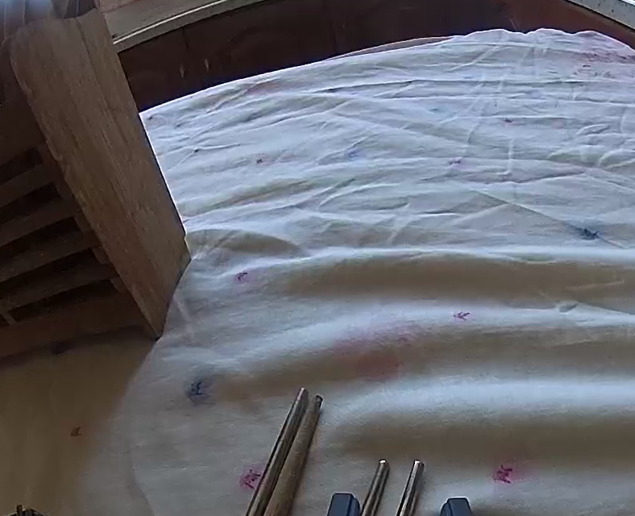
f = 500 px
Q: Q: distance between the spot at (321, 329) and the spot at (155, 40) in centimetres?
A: 125.3 cm
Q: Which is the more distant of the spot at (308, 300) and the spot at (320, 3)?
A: The spot at (320, 3)
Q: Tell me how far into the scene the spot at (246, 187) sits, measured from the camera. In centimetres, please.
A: 28.8 cm
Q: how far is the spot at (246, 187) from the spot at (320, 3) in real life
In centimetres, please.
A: 102.1 cm
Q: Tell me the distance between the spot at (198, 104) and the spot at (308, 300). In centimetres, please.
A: 33.2 cm
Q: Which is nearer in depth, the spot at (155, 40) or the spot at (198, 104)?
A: The spot at (198, 104)
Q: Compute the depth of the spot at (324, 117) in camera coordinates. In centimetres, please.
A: 34.7 cm
